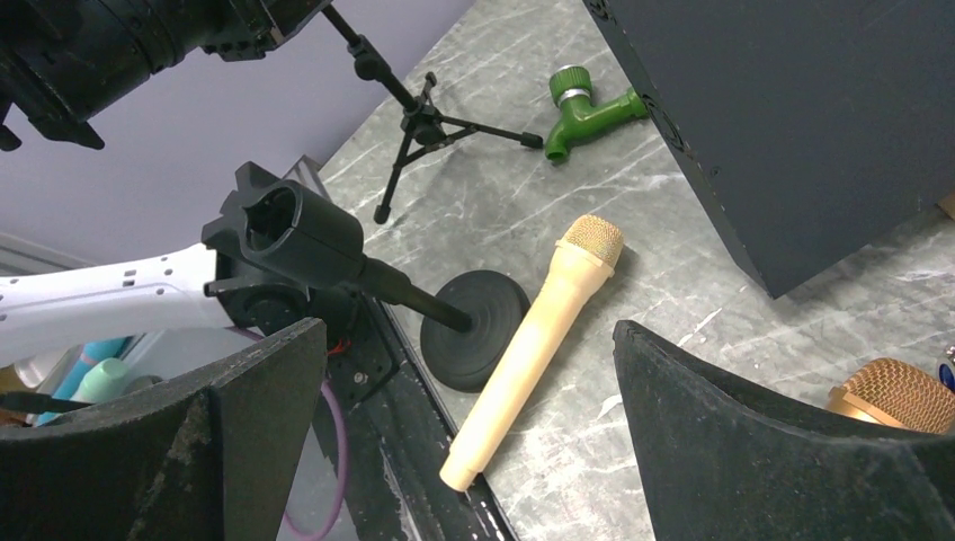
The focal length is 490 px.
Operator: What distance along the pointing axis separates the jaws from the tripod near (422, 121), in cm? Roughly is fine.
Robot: About 35 cm
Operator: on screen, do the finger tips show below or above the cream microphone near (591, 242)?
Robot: Below
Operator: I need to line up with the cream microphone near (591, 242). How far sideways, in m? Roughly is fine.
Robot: Right: 0.08 m
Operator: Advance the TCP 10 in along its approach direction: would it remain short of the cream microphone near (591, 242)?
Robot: Nope
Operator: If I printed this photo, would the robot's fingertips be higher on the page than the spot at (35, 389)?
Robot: Yep
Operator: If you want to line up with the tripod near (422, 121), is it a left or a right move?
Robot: Left
